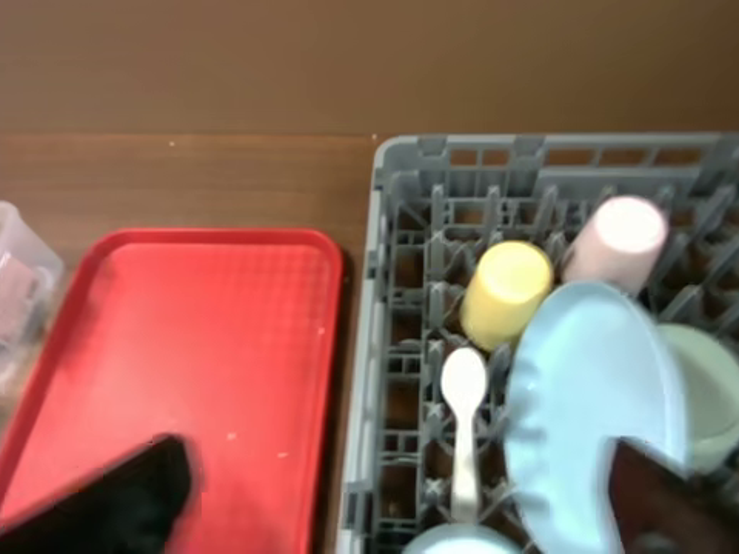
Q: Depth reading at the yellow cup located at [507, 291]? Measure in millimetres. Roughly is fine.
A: Maybe 381 millimeters.
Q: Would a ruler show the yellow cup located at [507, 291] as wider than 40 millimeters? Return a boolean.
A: True
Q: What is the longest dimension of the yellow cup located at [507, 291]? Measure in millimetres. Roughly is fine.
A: Somewhere around 97 millimeters.
